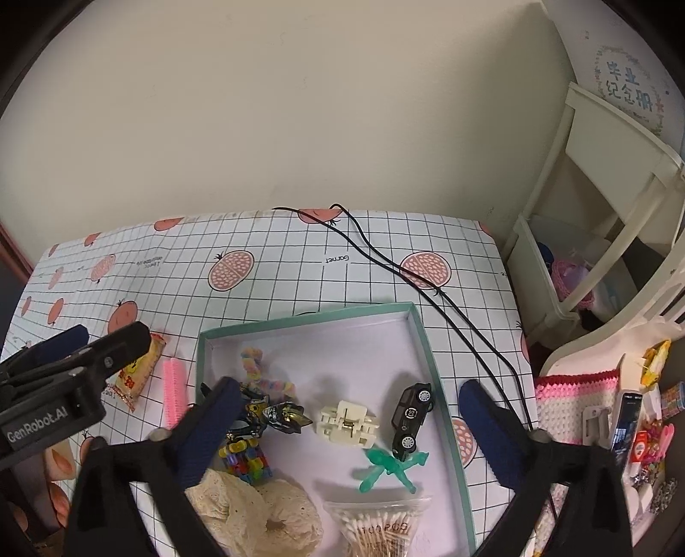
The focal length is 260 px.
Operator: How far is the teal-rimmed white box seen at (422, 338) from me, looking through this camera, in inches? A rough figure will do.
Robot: 10in
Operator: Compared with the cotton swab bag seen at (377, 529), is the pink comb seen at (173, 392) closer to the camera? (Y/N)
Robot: N
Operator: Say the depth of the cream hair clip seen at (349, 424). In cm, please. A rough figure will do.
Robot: 19cm
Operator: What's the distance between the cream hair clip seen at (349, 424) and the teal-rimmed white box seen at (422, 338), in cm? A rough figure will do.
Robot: 11cm
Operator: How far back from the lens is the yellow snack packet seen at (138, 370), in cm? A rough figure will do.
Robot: 23cm
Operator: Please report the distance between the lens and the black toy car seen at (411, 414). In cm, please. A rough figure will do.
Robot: 21cm
